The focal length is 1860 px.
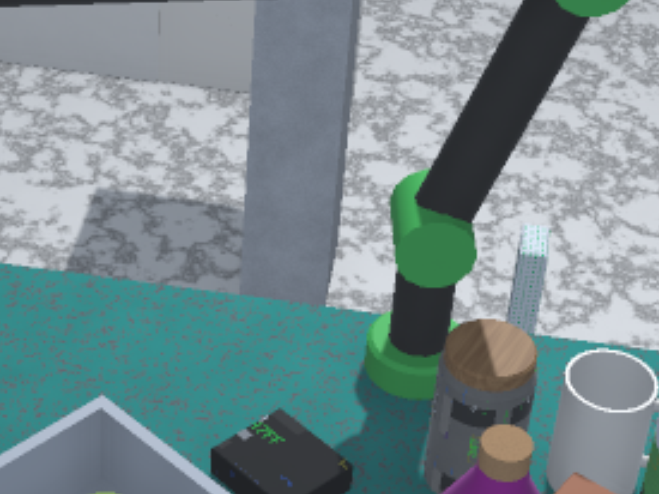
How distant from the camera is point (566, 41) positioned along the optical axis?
4.407 feet

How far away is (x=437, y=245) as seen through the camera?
4.722 feet

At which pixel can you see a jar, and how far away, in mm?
(478, 394), 1365 mm

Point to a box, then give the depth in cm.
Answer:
(281, 468), 142.2 cm

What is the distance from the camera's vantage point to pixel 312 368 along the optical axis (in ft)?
5.106

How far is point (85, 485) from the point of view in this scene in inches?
56.16

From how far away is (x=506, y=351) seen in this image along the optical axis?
4.524ft
